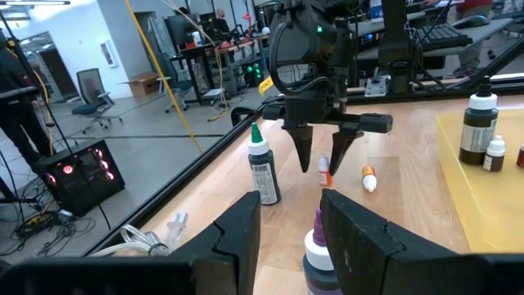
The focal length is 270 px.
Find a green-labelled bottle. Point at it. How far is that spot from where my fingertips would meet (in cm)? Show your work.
Where the fingertips would meet: at (288, 196), depth ≈ 11.0 cm
Green-labelled bottle: at (262, 167), depth ≈ 35.9 cm
Forward = object depth − fingertip depth = 35.9 − 11.0 = 24.9 cm
Right of the fingertips ≈ -1.3 cm
Down from the fingertips ≈ 0.4 cm
Distance = √(forward² + right² + down²) = √(24.9² + (-1.3)² + 0.4²) = 24.9 cm
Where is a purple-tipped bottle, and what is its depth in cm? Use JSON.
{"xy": [318, 245], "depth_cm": 21.4}
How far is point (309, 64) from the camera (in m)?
0.320
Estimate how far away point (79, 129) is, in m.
4.104
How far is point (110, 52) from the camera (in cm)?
495.8
